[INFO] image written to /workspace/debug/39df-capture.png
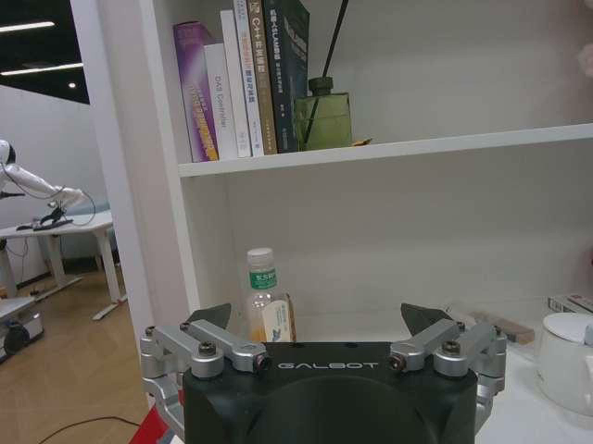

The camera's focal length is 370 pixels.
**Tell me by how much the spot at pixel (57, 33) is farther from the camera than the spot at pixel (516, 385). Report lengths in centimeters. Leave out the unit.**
371.7

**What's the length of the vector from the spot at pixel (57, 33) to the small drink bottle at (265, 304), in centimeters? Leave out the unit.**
517.3

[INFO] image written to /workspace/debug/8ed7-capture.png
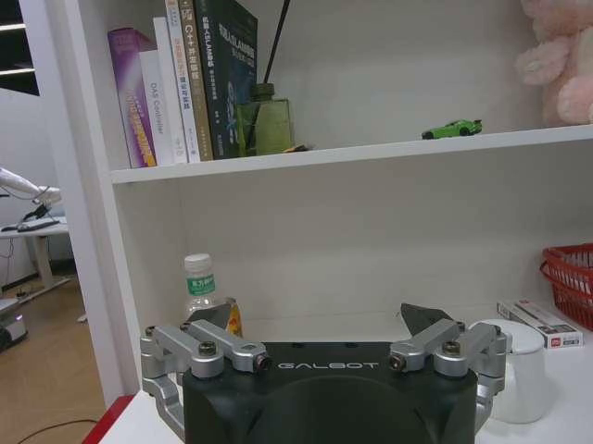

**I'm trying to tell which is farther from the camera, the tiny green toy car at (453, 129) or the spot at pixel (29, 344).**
spot at pixel (29, 344)

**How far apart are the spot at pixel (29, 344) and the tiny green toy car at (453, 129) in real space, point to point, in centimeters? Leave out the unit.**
311.4

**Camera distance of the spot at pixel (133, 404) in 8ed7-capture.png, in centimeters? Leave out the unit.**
54.9

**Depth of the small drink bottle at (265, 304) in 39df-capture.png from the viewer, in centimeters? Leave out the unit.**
55.5

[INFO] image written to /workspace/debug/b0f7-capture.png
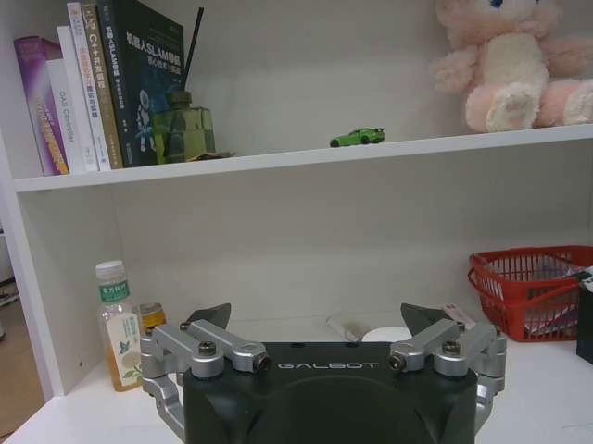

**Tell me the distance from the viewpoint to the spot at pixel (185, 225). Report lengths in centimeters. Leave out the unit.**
76.3

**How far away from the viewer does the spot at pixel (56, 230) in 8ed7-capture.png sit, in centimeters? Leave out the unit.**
284.1

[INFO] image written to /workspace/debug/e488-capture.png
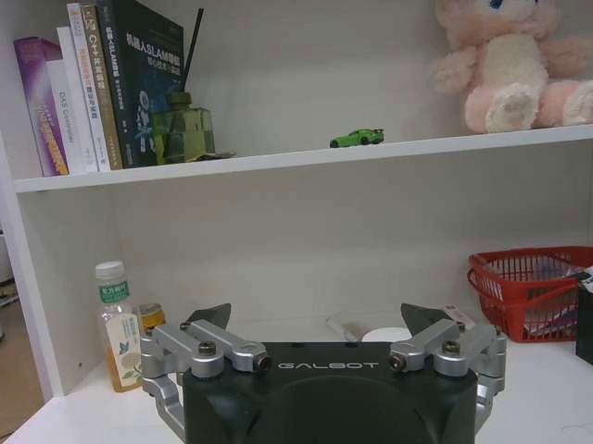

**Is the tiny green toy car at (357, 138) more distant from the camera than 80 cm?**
Nope.

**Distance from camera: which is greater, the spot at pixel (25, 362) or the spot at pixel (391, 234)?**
spot at pixel (25, 362)

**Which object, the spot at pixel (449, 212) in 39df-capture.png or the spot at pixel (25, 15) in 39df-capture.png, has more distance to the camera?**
spot at pixel (25, 15) in 39df-capture.png

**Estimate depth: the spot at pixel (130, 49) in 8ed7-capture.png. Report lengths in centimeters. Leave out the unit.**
53.5

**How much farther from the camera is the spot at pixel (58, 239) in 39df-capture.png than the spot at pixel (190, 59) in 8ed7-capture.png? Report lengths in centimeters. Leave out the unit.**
337.6

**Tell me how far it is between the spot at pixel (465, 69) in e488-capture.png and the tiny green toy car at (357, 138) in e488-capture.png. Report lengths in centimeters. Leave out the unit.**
21.2

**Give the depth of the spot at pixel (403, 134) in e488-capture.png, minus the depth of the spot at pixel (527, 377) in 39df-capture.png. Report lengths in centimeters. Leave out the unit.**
18.9

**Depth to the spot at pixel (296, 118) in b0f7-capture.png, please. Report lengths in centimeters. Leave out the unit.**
71.1

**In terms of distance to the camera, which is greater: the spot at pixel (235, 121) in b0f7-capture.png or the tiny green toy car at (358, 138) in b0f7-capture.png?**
spot at pixel (235, 121) in b0f7-capture.png

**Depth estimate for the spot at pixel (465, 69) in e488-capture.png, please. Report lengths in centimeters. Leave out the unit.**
55.9

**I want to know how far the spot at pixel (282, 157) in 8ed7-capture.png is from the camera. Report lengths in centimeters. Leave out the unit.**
49.4

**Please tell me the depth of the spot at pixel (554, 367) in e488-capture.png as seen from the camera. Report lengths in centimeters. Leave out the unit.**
53.6

